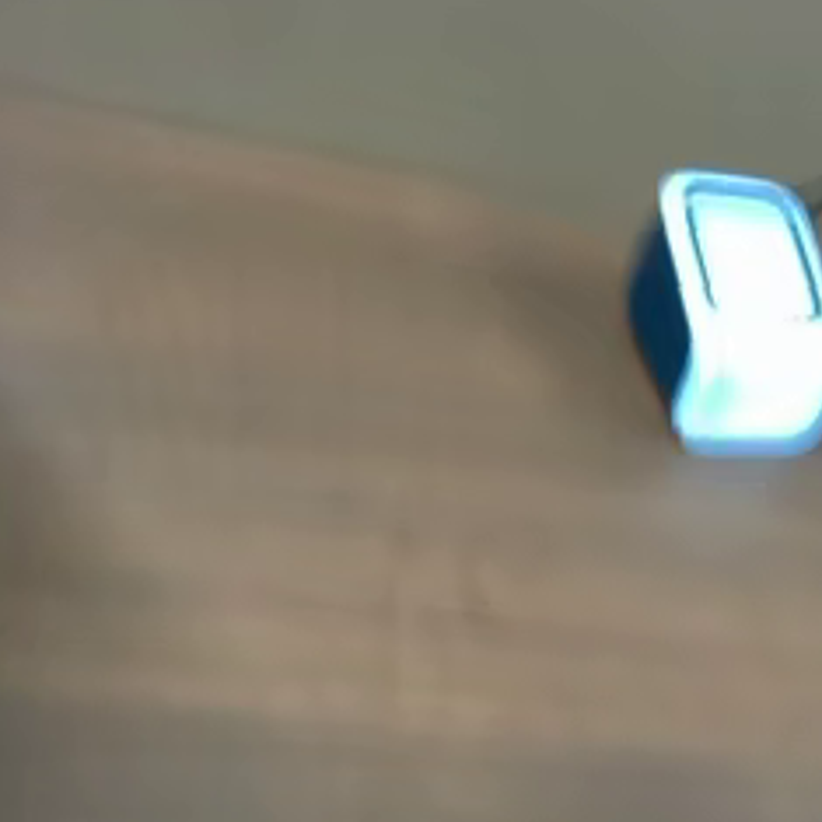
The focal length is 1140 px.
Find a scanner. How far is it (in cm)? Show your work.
Position in the image: (746, 313)
Edges: (738, 176), (738, 452)
Size in pixels = 452 - 176 = 276 px
True size ~ 14.7 cm
Distance from the camera = focal length * true size / size in pixels = 1140 * 14.7 / 276 = 60.7 cm
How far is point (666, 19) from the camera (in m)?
0.631
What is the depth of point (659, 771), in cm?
44.7
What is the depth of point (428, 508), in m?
0.509
